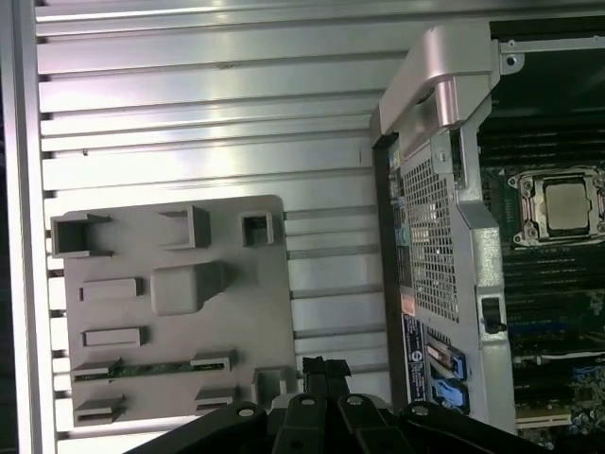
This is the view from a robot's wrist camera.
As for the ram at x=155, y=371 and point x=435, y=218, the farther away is the ram at x=155, y=371.
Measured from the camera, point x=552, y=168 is 36 cm away.
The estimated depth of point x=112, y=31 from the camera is 38 cm.
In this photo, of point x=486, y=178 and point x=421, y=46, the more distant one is point x=486, y=178.
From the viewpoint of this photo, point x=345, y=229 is 38 cm away.
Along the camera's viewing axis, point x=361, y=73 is 38 cm out.
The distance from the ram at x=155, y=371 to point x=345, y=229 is 23 cm.
